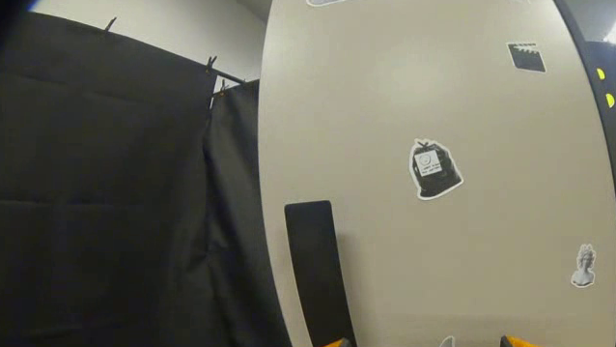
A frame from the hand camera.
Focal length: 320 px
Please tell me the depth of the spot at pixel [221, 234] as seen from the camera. 107.0 cm from the camera.
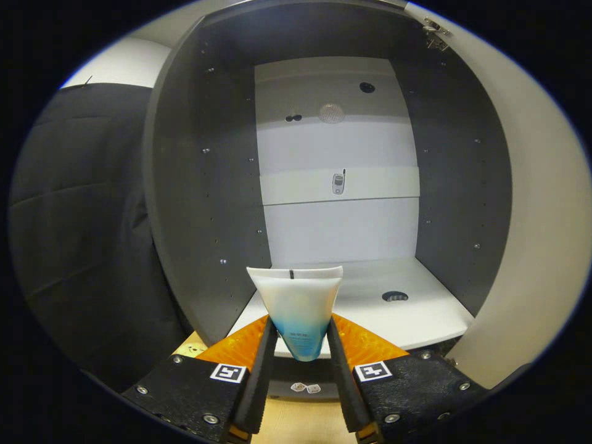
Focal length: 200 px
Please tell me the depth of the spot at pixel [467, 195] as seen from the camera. 20.1 cm from the camera.
